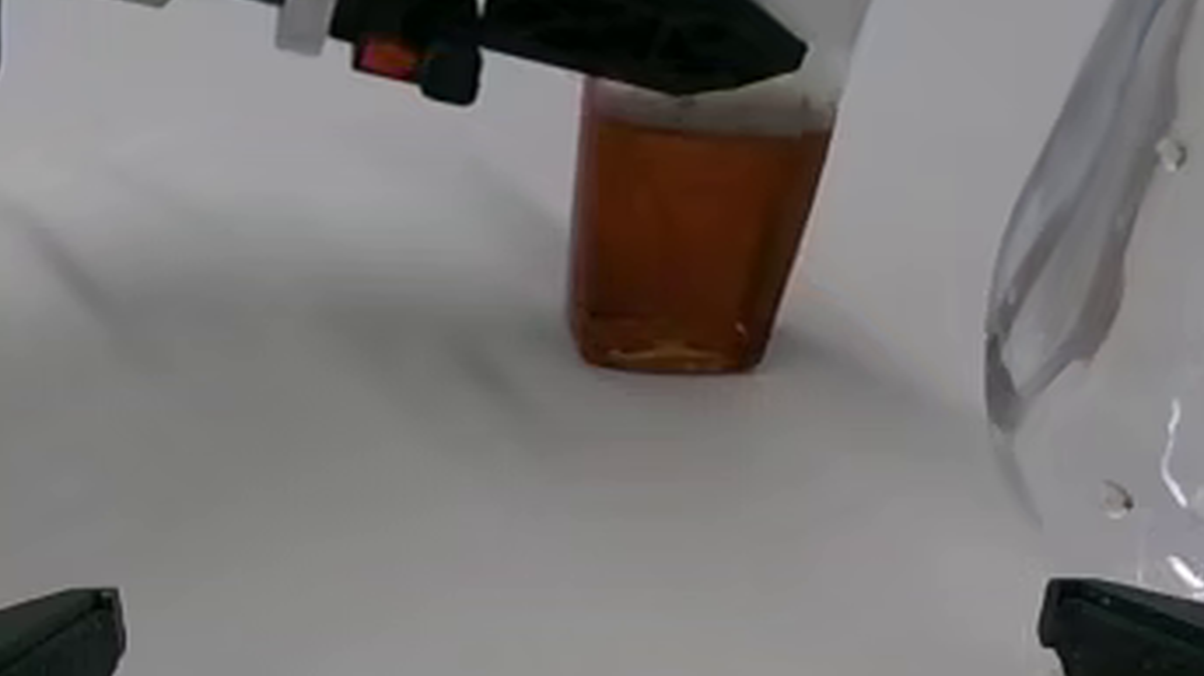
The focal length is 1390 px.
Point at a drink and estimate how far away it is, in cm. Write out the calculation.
Position in the image: (687, 211)
Opposite edges: (675, 373), (707, 130)
Size in pixels = √((707 - 675)² + (373 - 130)²) = 245 px
Actual size ≈ 6.5 cm
Distance from the camera = focal length · actual size / size in pixels = 1390 · 6.5 / 245 = 36.9 cm
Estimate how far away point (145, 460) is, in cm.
32.6
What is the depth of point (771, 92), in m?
0.33
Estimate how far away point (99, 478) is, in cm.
32.0
